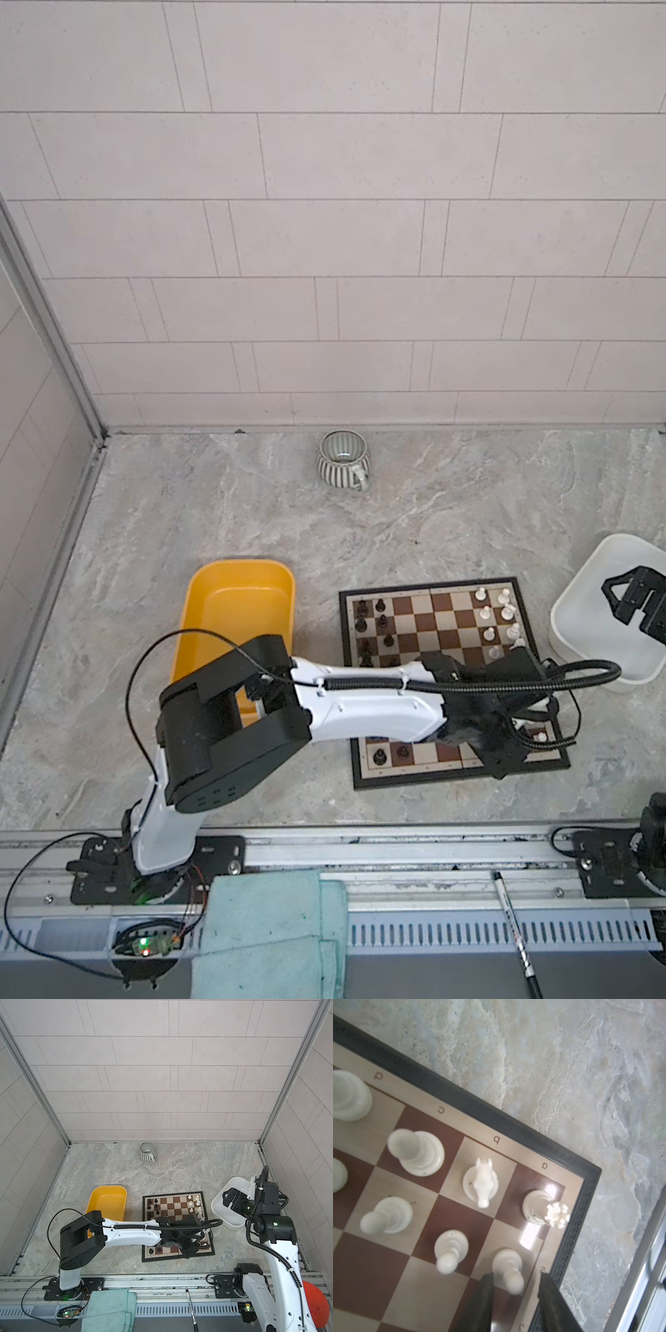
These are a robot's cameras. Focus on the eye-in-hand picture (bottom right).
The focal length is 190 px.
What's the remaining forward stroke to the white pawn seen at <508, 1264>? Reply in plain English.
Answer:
To be level with the white pawn seen at <508, 1264>, the gripper must still advance 0.8 centimeters.
